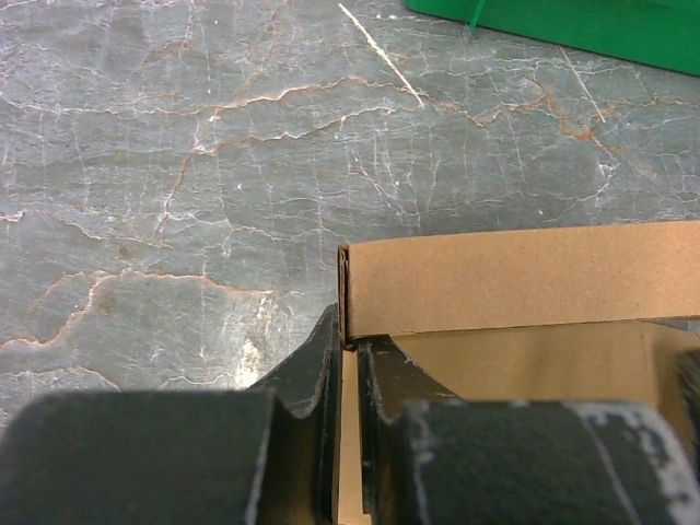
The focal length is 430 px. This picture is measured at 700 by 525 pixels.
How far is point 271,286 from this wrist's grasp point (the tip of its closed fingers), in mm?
60

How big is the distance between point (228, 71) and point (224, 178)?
5.5 centimetres

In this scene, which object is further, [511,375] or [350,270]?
[511,375]

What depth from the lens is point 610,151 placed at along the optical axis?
20.6cm

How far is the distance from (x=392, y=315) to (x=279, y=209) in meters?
0.11

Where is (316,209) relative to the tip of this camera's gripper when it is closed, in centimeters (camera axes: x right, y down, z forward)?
(-1.6, -4.5, 5.2)

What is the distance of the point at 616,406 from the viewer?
3.3 centimetres

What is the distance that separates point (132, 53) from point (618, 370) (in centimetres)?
27.1

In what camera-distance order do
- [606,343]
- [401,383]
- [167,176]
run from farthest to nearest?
1. [167,176]
2. [606,343]
3. [401,383]

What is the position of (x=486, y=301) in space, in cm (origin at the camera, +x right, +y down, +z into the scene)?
(3.2, 0.9, 10.7)

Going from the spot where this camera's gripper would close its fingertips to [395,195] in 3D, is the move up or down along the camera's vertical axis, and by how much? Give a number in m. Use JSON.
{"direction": "up", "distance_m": 0.052}

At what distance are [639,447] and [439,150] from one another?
7.39 inches

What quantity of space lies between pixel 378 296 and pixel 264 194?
0.11m

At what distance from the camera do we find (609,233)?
0.363 feet

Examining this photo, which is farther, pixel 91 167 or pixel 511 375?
pixel 91 167

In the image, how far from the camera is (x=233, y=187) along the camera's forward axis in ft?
0.66

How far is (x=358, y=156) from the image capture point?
0.671 ft

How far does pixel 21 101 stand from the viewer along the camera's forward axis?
0.682 ft

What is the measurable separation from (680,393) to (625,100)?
0.14m

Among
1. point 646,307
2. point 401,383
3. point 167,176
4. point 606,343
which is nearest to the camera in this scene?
point 401,383

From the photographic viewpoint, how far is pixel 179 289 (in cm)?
19.5

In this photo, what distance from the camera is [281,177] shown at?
0.666 ft

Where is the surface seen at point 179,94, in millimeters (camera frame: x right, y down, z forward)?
(-87, -83, 209)

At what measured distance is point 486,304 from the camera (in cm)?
10.6

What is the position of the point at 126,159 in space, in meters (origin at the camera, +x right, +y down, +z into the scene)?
(-0.110, -0.050, 0.204)

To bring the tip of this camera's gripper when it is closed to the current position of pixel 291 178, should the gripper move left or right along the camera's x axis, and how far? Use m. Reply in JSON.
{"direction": "left", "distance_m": 0.028}
